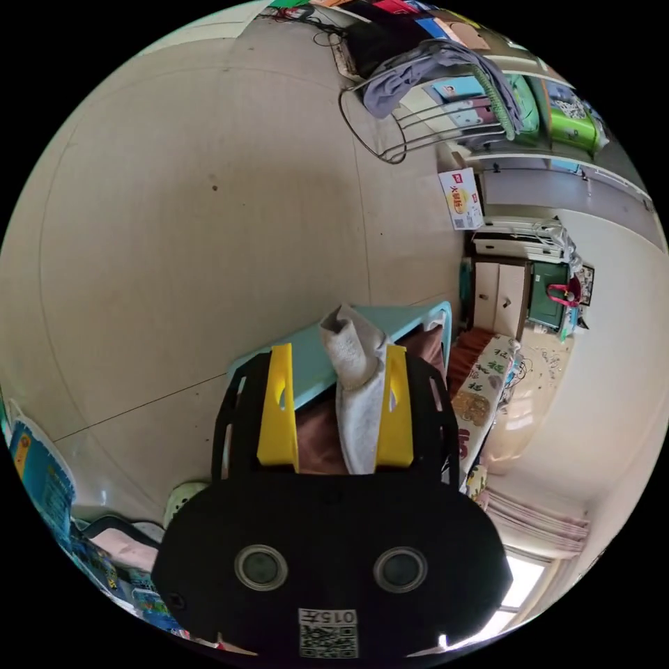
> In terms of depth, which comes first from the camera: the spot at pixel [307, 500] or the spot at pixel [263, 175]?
the spot at pixel [307, 500]
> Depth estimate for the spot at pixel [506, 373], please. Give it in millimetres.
approx. 815 millimeters
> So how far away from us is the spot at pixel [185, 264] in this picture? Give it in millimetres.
approx. 260 millimeters
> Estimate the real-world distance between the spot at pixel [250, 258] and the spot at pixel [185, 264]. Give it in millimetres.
approx. 123 millimeters
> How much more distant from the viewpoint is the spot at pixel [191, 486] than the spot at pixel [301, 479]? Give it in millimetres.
approx. 246 millimeters
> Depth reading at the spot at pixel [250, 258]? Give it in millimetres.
approx. 337 millimeters
